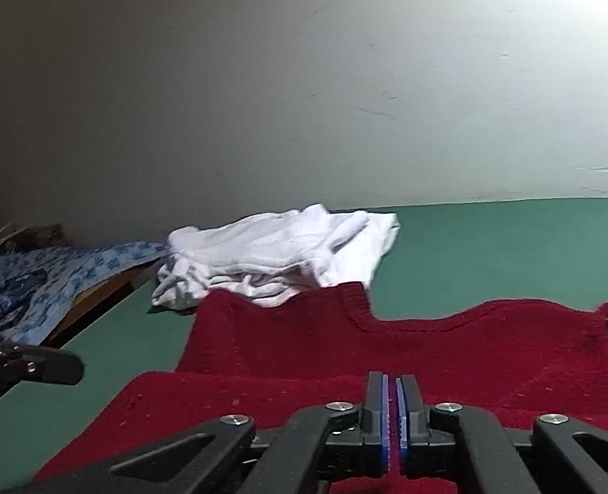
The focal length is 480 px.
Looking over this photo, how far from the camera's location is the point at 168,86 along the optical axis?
748mm

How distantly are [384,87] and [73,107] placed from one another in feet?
2.08

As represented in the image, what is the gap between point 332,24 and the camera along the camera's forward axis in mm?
591

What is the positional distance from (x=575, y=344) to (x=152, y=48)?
0.74 meters

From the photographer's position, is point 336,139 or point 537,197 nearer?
point 537,197

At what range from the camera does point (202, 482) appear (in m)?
0.07

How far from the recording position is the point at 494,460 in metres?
0.07

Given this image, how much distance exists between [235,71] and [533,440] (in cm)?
68.6

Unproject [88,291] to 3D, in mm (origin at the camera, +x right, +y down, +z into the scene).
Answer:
(-338, 65, 702)

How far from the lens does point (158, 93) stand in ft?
2.50

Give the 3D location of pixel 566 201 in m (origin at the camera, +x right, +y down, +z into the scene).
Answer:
(0.315, -0.059, 0.529)

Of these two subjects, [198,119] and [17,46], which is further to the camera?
[17,46]

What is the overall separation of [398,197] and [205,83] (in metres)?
0.35

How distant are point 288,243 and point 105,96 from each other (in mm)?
567

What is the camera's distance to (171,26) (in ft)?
2.29

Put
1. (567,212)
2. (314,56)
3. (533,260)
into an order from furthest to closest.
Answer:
(314,56) > (567,212) > (533,260)

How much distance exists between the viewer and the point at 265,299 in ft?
1.51

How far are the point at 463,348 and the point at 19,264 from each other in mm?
921

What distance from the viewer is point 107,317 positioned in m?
0.55

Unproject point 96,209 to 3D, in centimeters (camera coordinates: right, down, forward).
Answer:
(-43.7, -8.0, 95.1)

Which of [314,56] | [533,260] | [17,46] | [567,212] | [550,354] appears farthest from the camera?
[17,46]

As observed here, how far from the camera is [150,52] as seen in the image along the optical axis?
0.74 m

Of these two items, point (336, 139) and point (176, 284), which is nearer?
point (176, 284)
